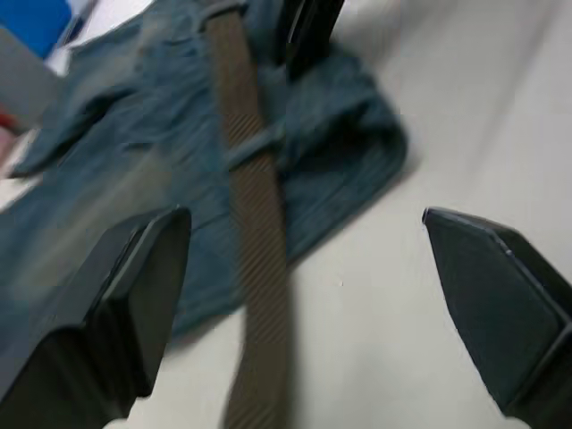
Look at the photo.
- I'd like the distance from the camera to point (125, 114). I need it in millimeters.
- 348 mm
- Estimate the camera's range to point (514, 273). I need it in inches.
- 2.5 in
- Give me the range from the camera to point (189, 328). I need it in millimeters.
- 192 mm
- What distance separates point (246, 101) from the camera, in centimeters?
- 24.9 cm
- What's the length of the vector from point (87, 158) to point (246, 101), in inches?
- 7.8 in
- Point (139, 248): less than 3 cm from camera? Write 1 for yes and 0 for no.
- 0
